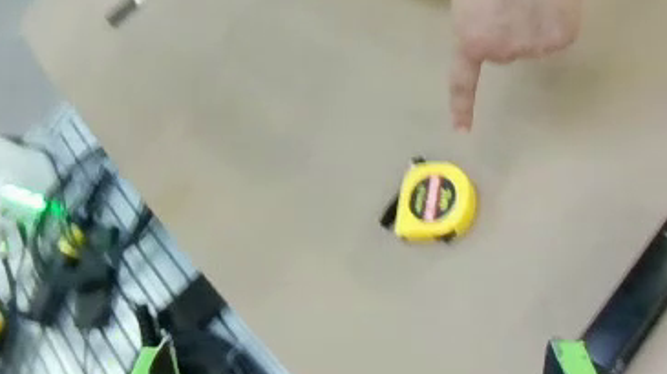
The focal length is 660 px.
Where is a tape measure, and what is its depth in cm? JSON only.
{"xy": [435, 203], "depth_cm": 49.7}
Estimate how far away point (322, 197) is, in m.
0.576
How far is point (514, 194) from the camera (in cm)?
49.4
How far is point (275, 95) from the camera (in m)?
0.655
